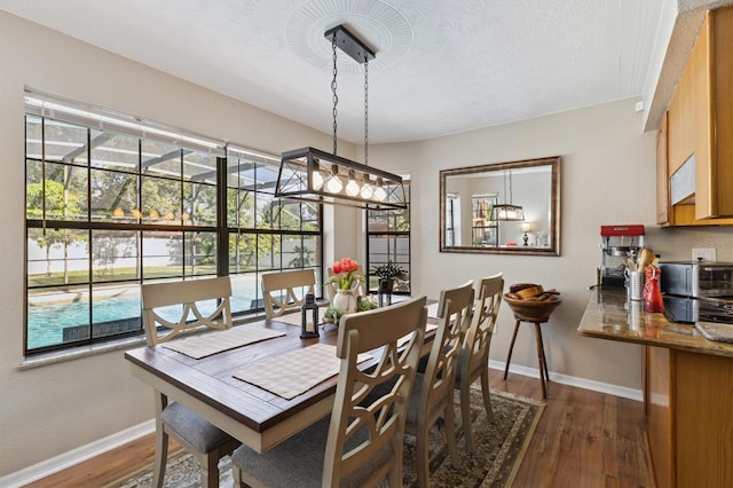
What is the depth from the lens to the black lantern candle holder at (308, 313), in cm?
189.5
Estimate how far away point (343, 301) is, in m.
2.089
